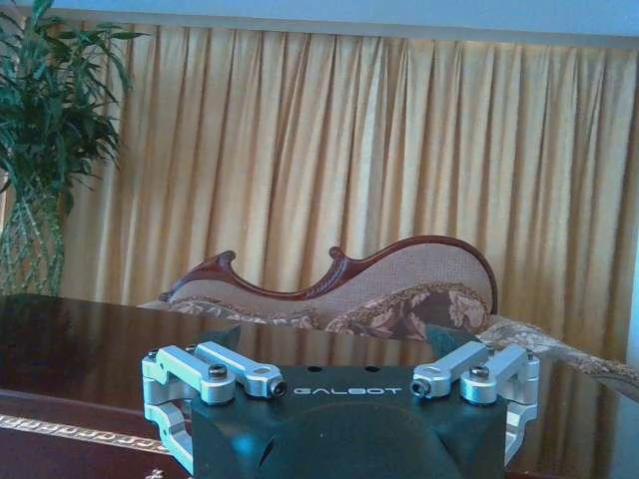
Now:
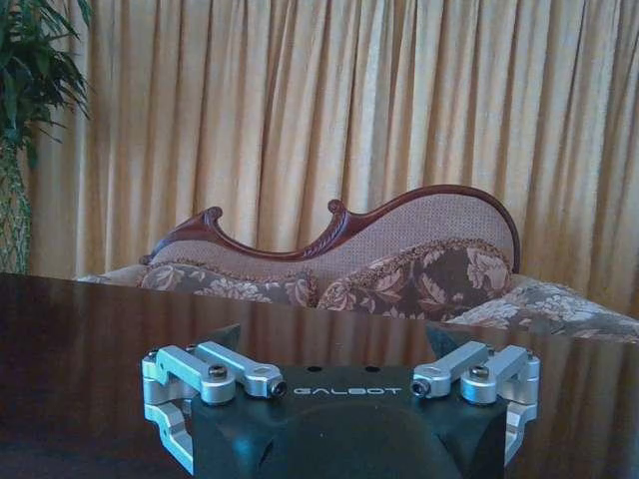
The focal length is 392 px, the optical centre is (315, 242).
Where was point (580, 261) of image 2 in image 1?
[555, 305]
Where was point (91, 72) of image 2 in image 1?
[122, 130]
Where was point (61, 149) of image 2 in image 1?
[92, 196]
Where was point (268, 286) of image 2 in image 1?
[275, 322]
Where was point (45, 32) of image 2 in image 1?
[91, 99]
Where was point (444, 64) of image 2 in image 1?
[431, 130]
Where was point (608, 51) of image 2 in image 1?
[569, 124]
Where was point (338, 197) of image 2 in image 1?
[338, 244]
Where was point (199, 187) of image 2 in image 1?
[212, 232]
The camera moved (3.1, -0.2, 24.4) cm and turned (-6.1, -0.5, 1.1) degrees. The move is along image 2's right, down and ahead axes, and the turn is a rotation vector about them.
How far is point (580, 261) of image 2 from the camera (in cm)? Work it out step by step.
In image 1: (555, 305)
Lens distortion: small
Corrected for the turn = (555, 305) rotated by (6.1, 0.5, -1.1) degrees = (558, 258)
Shift in x = 558 - 580 = -22 px
Pixels from centre = 558 - 315 = 243 px
Depth = (focal length * move right - pixels from centre * move ahead) / shift = (392 * 3.1 - 243 * 24.4) / (-22) = (1215.2 - 5929.2) / (-22) = -4714 / (-22) = 214.3 cm
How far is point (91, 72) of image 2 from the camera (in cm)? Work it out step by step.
In image 1: (122, 130)
Lens distortion: small
Corrected for the turn = (122, 130) rotated by (6.1, 0.5, -1.1) degrees = (117, 88)
Shift in x = 117 - 91 = 26 px
Pixels from centre = 117 - 315 = -198 px
Depth = (focal length * move right - pixels from centre * move ahead) / shift = (392 * 3.1 - (-198) * 24.4) / 26 = (1215.2 - (-4831.2)) / 26 = 6046.4 / 26 = 232.6 cm
